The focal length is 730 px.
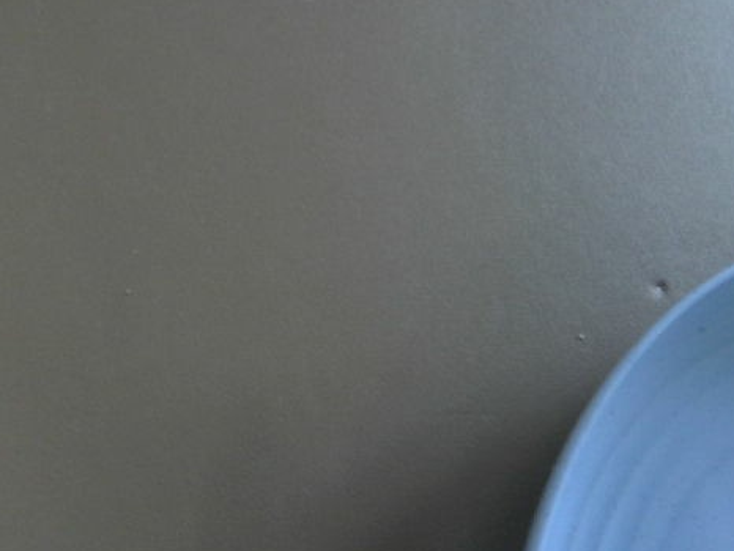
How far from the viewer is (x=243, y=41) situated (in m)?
0.184

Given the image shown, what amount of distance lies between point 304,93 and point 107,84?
0.155 ft

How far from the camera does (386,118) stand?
0.189 metres

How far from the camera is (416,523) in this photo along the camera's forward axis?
0.171 metres

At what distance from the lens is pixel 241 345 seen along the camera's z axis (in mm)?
170

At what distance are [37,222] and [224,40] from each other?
63 mm

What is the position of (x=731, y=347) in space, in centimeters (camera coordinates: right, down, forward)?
(9.5, 1.9, 18.9)

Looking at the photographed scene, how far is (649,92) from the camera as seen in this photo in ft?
0.685

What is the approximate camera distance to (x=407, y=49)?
7.64 inches

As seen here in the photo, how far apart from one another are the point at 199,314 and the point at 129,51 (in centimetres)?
6.7

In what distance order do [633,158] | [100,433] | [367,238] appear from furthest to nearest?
1. [633,158]
2. [367,238]
3. [100,433]

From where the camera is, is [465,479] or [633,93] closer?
[465,479]

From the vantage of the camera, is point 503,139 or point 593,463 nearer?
point 593,463

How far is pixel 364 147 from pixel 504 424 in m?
0.078

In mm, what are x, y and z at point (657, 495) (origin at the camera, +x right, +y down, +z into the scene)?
(72, 55, 182)

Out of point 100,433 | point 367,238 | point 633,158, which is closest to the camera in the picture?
point 100,433

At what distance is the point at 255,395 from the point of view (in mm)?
168

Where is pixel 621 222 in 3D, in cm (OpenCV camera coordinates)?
(6.9, -1.4, 19.8)

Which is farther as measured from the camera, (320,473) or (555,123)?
(555,123)

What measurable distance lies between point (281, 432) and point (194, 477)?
0.069ft

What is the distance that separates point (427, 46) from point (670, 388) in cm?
10.8

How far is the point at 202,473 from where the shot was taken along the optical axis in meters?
0.163

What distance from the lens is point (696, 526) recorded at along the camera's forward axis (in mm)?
185
